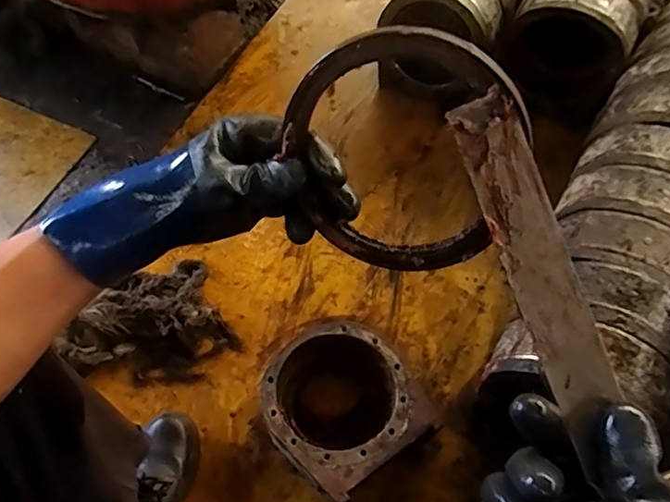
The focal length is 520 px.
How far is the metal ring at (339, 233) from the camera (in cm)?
33.2
